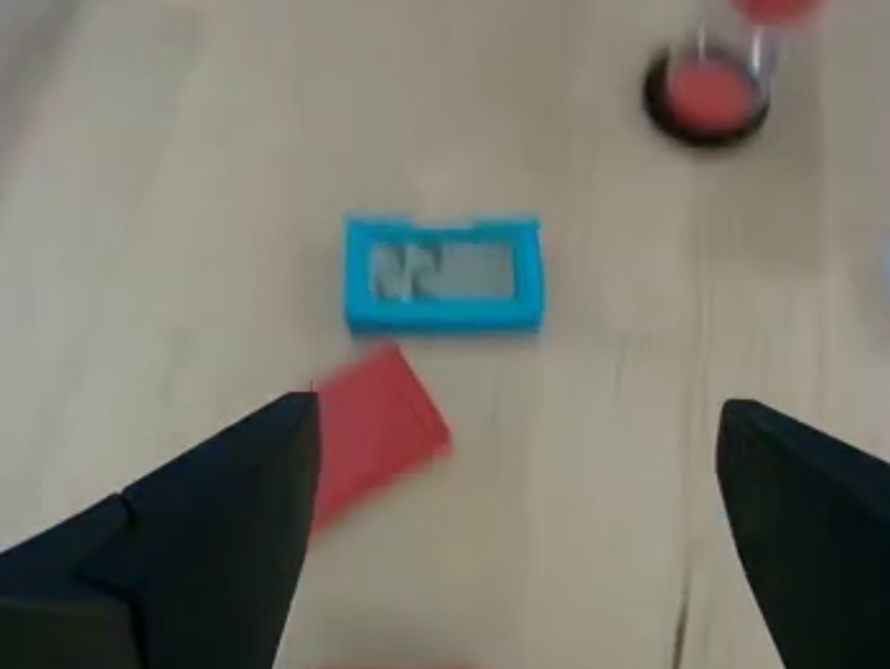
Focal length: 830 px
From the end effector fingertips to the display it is 0.155 metres.
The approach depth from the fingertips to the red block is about 0.113 metres.
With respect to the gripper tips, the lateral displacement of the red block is 0.028 metres left.
